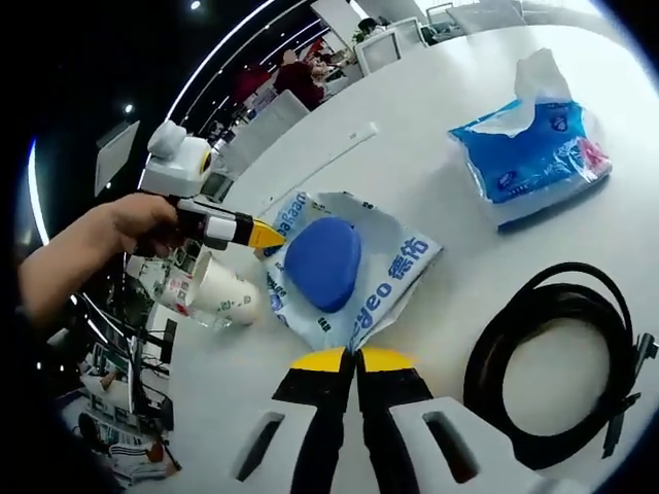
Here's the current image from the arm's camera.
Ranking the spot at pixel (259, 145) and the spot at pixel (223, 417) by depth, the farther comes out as the spot at pixel (259, 145).
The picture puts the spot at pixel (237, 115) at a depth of 264.6cm.
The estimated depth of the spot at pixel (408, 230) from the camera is 15.6cm.
